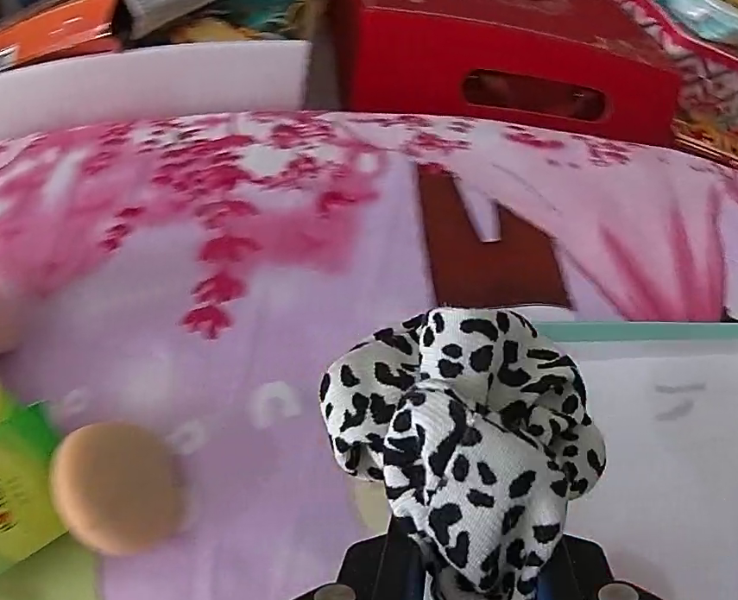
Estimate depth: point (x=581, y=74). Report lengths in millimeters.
About 430 millimeters from the camera.
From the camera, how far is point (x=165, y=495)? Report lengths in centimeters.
18.2 centimeters or so.
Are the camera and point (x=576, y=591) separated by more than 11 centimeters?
No.
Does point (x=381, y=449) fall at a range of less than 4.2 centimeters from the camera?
No.
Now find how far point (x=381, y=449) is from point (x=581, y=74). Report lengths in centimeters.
Best guess: 44.8 centimeters.
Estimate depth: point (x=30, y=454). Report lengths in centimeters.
16.2 centimeters from the camera.
